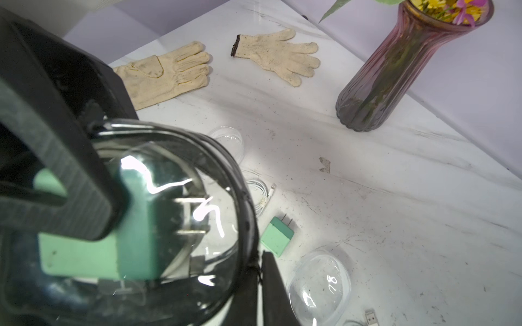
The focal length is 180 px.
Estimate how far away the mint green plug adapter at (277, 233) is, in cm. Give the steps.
Real size ≈ 4.1 cm
Endpoints: (267, 227), (289, 241)
Size in the image = √((289 − 267)² + (241 − 227)²) = 26 px
Distance from the camera = focal length × real size / size in the image = 180 × 4.1 / 26 = 28.4 cm
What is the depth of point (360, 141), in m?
0.385
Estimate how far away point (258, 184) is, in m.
0.349
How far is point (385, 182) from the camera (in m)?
0.353
